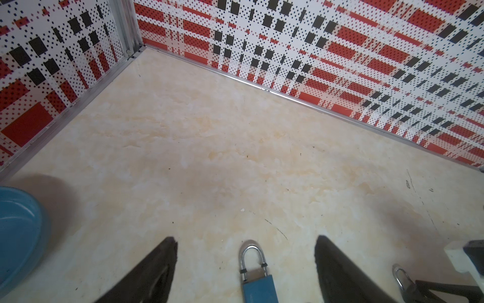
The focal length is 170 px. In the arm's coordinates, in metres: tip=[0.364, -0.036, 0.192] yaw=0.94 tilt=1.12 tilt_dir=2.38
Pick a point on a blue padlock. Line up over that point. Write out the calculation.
Blue padlock: at (258, 284)
Spot straight below the gripper: (210, 271)
Error right in the image ≈ 0.063 m
Error up in the image ≈ -0.015 m
Image right, in the arm's axes = (cos(yaw), sin(yaw)) = (cos(0.94), sin(0.94)) = (0.590, 0.808)
Image up, in the arm's axes = (-sin(yaw), cos(yaw)) = (-0.808, 0.590)
Move = error right × image right + error up × image up = 0.063 × (0.590, 0.808) + (-0.015) × (-0.808, 0.590) = (0.049, 0.042) m
New position = tip + move = (0.364, -0.036) + (0.049, 0.042) = (0.413, 0.006) m
Length of the move = √(0.049² + 0.042²) = 0.065 m
Lined up before the move (within 0.02 m)? 0.065 ≥ 0.02, so no
